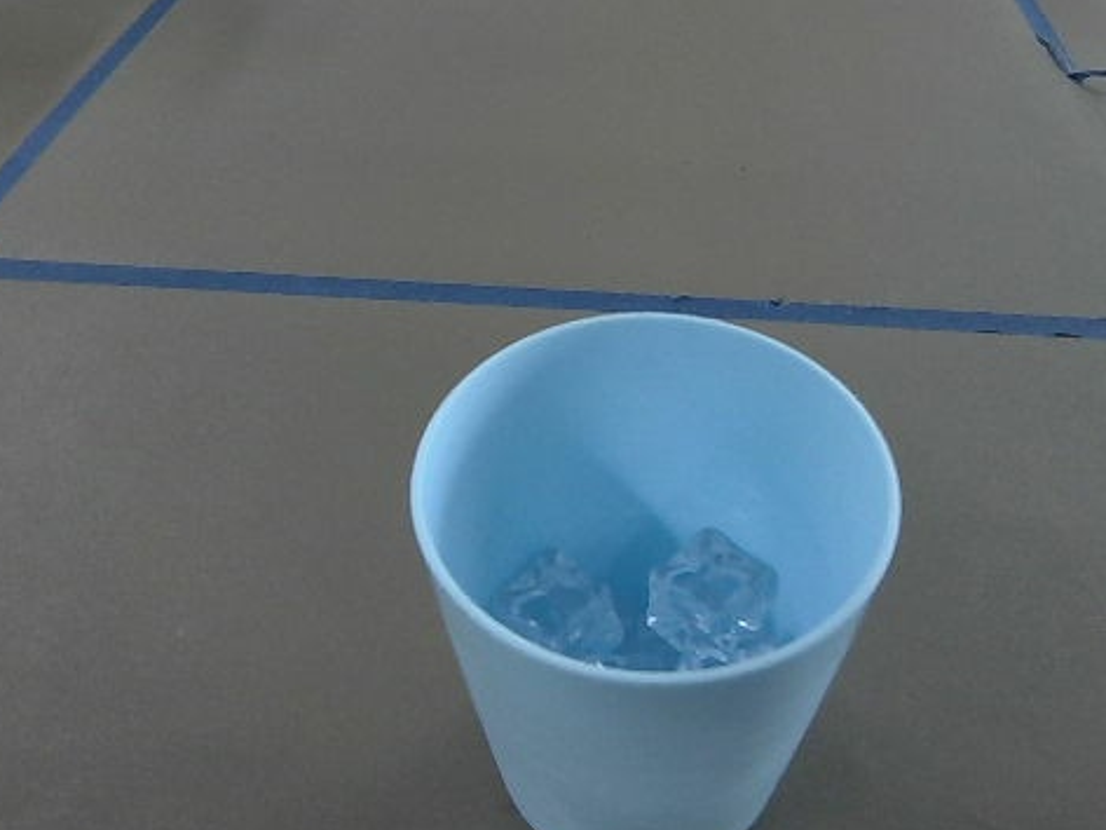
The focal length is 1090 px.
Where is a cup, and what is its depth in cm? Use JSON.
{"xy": [605, 437], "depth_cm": 21.3}
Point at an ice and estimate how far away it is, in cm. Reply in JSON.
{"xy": [715, 589], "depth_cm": 21.6}
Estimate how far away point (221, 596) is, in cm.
25.3
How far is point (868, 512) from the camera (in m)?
0.179
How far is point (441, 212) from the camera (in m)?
0.376
